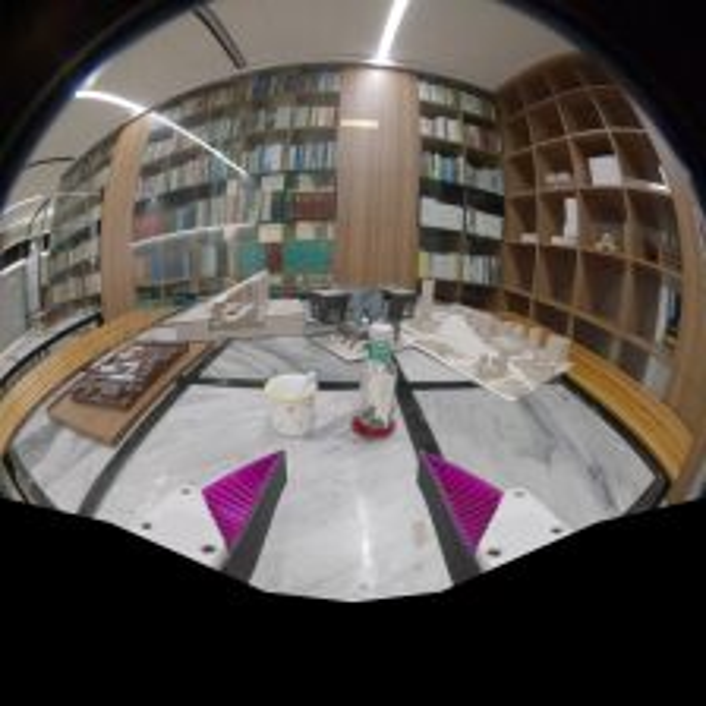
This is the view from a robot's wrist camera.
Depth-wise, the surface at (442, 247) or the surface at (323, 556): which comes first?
surface at (323, 556)
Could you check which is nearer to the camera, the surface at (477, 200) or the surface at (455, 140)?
surface at (455, 140)
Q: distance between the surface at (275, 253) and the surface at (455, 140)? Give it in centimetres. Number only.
209
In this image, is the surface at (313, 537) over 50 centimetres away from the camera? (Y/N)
N.
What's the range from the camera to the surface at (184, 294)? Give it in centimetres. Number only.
246
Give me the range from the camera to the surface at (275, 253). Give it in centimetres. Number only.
233
